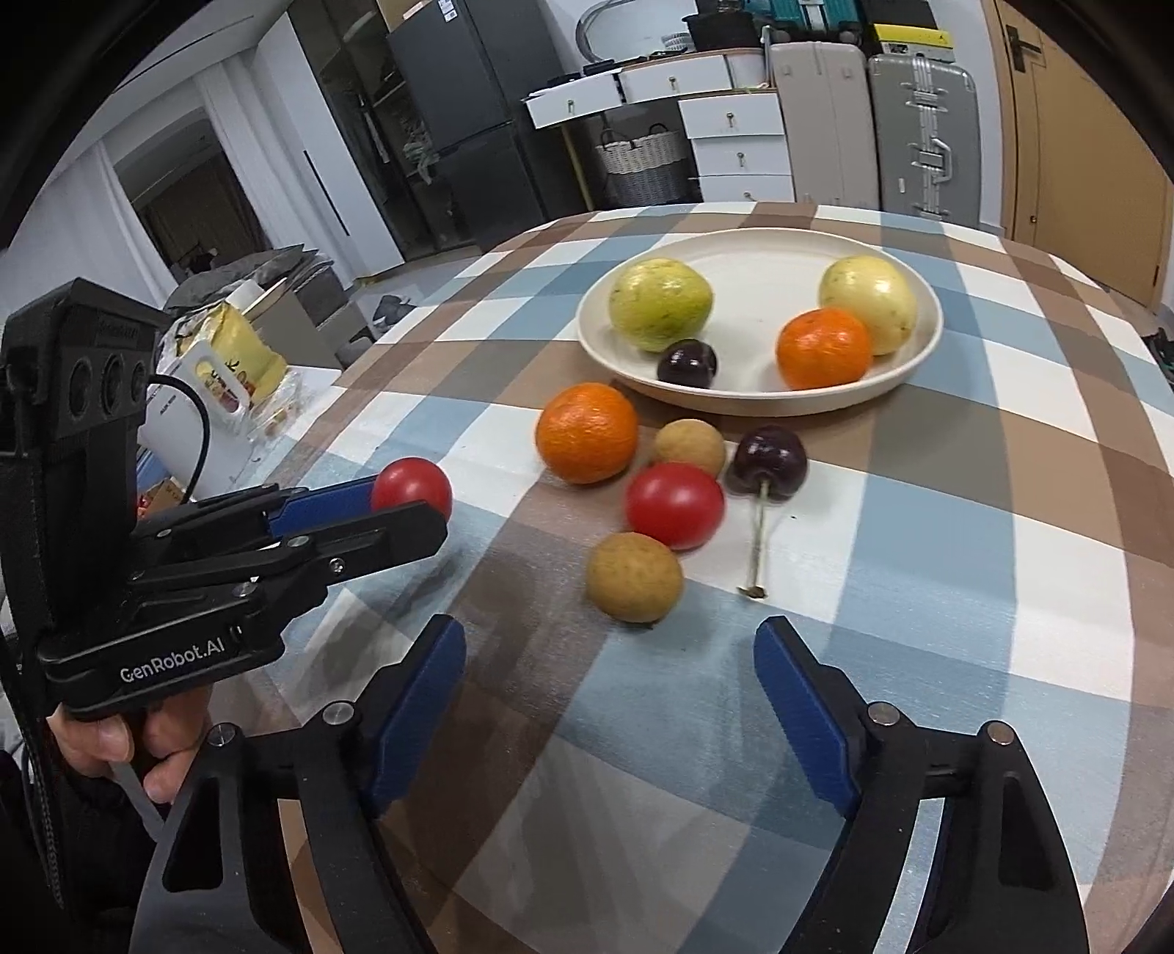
The estimated width of the brown longan is 2.6 cm.
The Euclidean distance from the brown longan at x=634, y=577 to the stemmed cherry at x=767, y=458 measures 5.4 cm.
